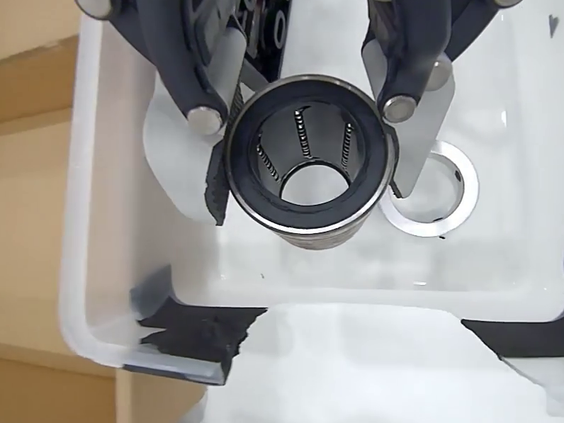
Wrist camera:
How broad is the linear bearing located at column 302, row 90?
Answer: About 2.1 in.
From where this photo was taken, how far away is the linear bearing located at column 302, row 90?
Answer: About 4.3 in.
